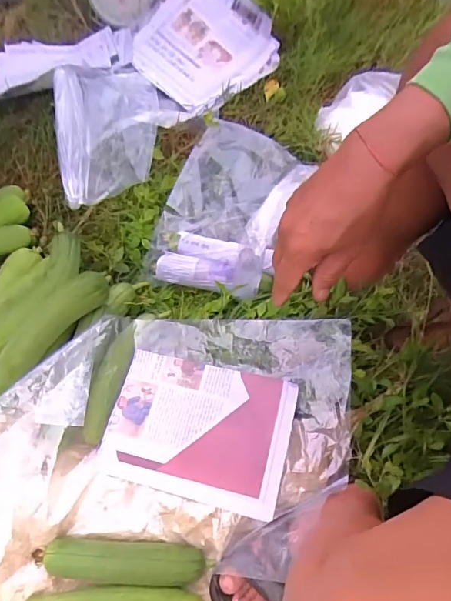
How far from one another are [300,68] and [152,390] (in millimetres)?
790

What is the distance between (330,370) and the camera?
0.644m

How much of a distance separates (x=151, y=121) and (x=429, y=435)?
0.804m

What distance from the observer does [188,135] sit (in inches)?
37.86

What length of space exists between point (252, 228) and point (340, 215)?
0.344m

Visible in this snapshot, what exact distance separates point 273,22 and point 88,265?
738 millimetres

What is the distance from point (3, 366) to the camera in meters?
0.611

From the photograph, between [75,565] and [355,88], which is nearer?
[75,565]

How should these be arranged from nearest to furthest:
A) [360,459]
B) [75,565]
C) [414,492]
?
[414,492], [75,565], [360,459]

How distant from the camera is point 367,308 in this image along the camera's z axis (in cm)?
69.0

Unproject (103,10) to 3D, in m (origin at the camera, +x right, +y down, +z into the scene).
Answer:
(-0.315, -0.749, 1.146)

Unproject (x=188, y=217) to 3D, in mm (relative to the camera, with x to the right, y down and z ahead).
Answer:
(-72, -161, 848)

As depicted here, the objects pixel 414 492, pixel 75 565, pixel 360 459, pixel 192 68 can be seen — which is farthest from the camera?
pixel 192 68

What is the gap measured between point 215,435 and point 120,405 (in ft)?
0.517

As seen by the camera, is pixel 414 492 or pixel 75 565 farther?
pixel 75 565

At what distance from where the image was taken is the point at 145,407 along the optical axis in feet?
2.208

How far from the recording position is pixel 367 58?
1.033m

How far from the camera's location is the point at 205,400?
0.674 m

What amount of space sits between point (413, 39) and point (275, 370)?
35.35 inches

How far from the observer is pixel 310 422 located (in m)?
0.638

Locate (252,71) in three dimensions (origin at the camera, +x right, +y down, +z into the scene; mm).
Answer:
(66, -549, 1062)

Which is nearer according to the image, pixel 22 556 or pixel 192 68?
pixel 22 556

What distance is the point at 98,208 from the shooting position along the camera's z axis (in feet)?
2.834
